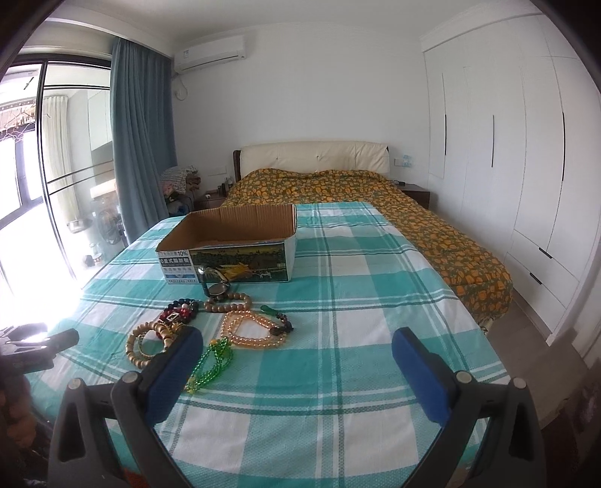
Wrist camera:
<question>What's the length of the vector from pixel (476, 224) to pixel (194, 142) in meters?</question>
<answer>3.27</answer>
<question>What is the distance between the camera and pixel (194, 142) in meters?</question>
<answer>2.37</answer>
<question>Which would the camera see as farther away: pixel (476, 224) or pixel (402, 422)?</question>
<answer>pixel (476, 224)</answer>
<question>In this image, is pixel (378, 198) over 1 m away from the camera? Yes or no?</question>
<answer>yes</answer>
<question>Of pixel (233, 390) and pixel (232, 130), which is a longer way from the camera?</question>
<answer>pixel (232, 130)</answer>
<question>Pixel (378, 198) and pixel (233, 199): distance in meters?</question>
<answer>1.38</answer>
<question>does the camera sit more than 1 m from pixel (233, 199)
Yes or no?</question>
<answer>yes</answer>
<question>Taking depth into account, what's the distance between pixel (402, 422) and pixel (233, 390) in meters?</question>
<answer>0.20</answer>
